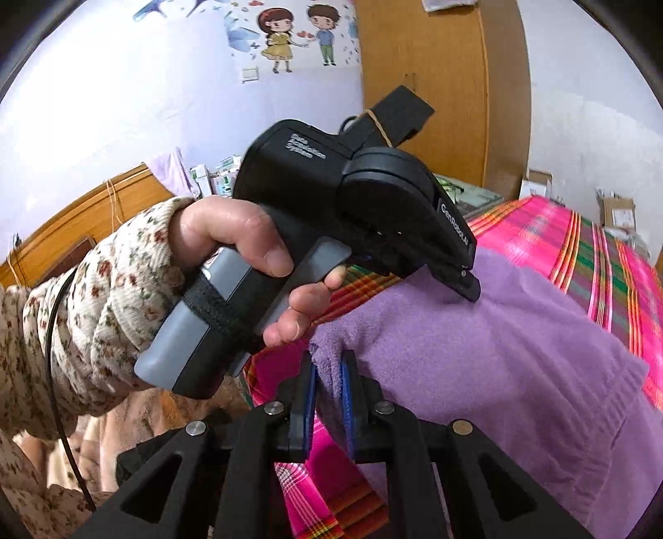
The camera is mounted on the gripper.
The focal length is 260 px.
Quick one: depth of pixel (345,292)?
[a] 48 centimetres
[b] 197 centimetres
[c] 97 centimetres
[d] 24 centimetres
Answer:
[d]
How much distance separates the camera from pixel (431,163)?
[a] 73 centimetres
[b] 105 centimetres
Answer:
[b]
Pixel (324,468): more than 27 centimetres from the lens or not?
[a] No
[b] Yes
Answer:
[a]
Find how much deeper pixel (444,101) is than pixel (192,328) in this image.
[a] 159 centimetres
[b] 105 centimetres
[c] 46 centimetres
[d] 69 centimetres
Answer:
[d]
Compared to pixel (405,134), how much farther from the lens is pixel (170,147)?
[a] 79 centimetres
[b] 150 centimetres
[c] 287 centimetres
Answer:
[a]
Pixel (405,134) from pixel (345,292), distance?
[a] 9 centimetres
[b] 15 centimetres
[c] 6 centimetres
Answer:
[b]
